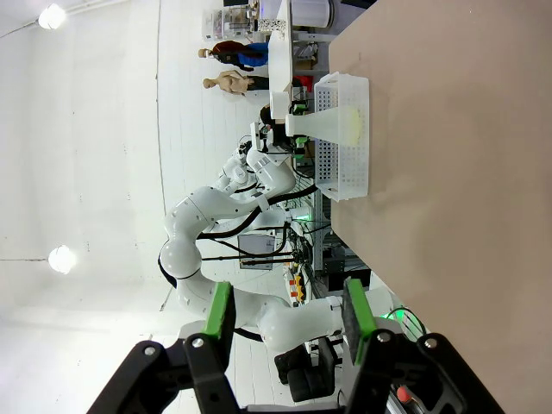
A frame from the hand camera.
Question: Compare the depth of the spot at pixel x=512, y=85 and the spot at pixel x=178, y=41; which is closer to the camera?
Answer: the spot at pixel x=512, y=85

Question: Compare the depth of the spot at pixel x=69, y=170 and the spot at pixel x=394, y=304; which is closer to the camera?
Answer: the spot at pixel x=394, y=304

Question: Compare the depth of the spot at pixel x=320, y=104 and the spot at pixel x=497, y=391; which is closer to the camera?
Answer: the spot at pixel x=497, y=391

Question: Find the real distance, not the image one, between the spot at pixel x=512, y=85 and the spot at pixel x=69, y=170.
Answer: roughly 191 inches

